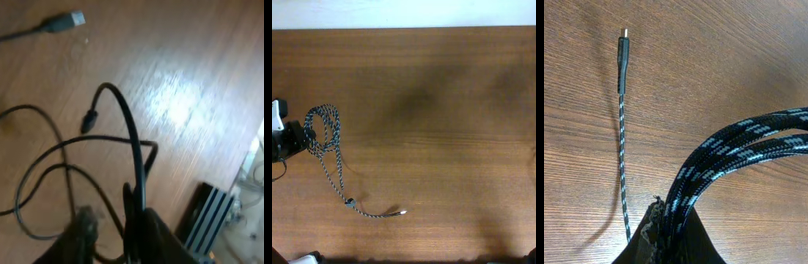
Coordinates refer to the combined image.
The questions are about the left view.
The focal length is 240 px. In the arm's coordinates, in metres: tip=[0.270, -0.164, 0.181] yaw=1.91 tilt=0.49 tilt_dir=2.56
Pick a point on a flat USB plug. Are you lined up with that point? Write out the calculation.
Flat USB plug: pixel (67, 20)
Going straight down, the gripper lands at: (53, 139)
Offset right in the picture ≈ 0.018 m
Offset up in the picture ≈ 0.129 m
Picture right, in the arm's axes = (cos(yaw), sin(yaw)) = (cos(1.91), sin(1.91)) = (-0.333, 0.943)
Picture up, in the arm's axes = (-sin(yaw), cos(yaw)) = (-0.943, -0.333)
Move = offset right * picture right + offset up * picture up = 0.018 * (-0.333, 0.943) + 0.129 * (-0.943, -0.333) = (-0.128, -0.026) m
Goal = tip + move = (0.270, -0.164) + (-0.128, -0.026) = (0.142, -0.190) m
Distance to move = sqrt((-0.128)^2 + (-0.026)^2) = 0.131 m
Lined up (within 0.02 m)? 0.131 >= 0.02, so no
